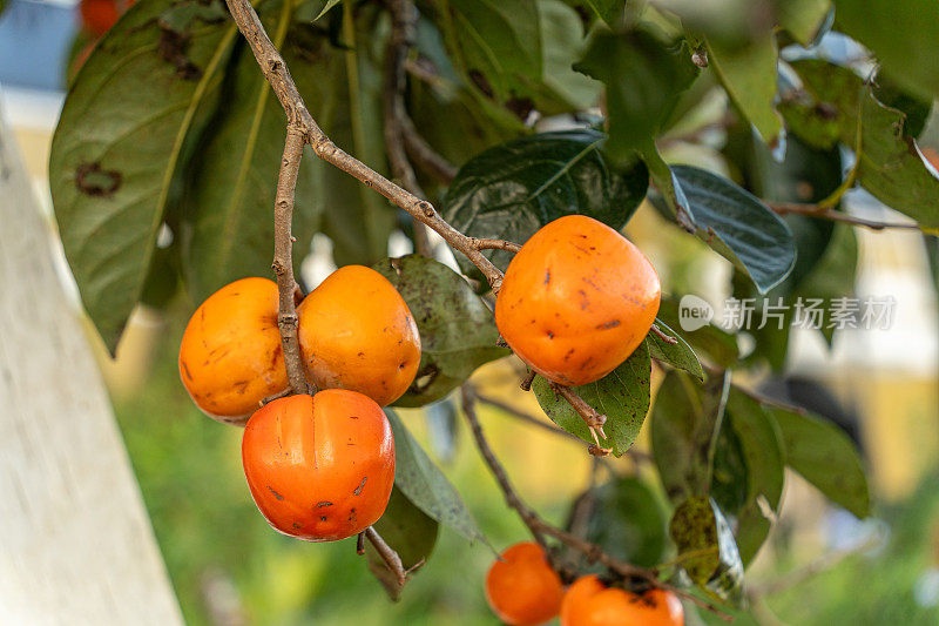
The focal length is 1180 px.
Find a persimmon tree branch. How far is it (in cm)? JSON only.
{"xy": [552, 530], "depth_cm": 74.1}
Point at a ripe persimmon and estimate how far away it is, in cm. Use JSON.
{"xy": [576, 300], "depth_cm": 49.1}
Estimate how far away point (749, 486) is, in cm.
76.1
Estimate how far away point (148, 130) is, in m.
0.721
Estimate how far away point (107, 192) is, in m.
0.716
